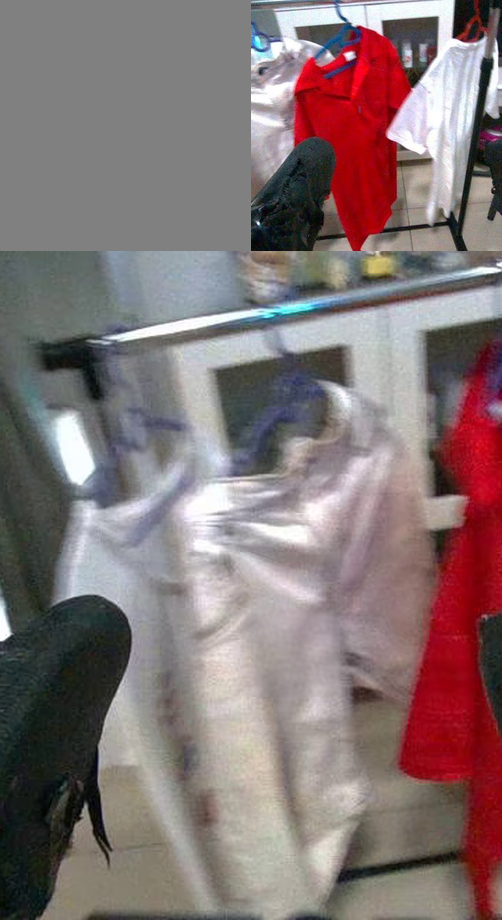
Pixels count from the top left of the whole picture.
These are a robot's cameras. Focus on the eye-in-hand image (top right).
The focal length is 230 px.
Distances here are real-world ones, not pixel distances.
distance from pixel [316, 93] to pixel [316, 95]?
5 millimetres
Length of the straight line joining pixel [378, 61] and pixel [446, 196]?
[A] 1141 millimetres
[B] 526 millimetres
B
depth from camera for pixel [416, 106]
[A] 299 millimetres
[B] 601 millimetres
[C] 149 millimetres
B
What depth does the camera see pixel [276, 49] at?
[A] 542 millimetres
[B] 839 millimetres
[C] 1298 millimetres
A
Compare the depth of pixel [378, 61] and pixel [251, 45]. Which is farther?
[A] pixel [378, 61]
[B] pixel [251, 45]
A
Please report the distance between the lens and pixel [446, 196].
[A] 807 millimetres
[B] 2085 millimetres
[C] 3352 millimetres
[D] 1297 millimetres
A
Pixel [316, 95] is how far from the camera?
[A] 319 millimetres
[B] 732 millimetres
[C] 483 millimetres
C
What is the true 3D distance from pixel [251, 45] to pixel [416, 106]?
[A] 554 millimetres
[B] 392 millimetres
B
